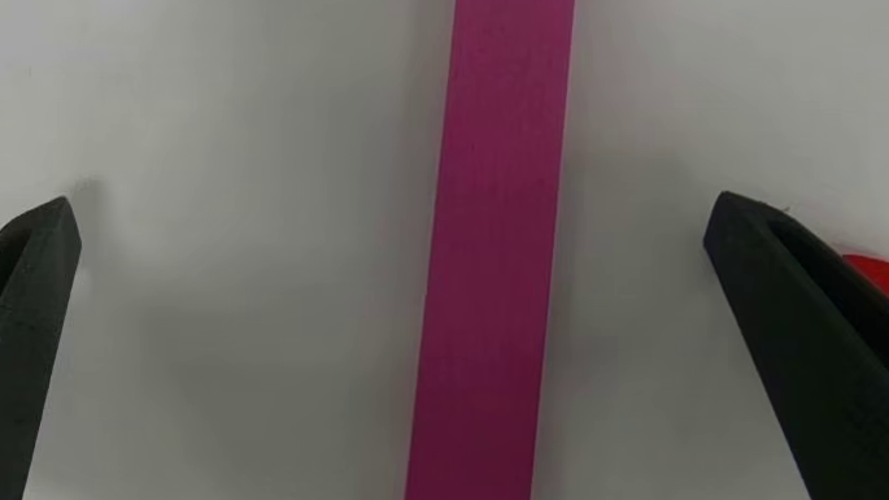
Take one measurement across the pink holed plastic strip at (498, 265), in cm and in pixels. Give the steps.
True size ≈ 1.8 cm
Edges: (430, 259), (551, 270)
Size in the image = √((551 − 430)² + (270 − 259)²) = 121 px
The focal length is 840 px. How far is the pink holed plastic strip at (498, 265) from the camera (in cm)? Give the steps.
Depth = focal length × true size ÷ size in the image = 840 × 1.8 ÷ 121 = 12.5 cm
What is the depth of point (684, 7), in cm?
13.5
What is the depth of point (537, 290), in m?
0.125
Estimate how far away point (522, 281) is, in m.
0.125
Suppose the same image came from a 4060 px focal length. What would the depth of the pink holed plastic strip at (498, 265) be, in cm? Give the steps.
Depth = focal length × true size ÷ size in the image = 4060 × 1.8 ÷ 121 = 60.4 cm
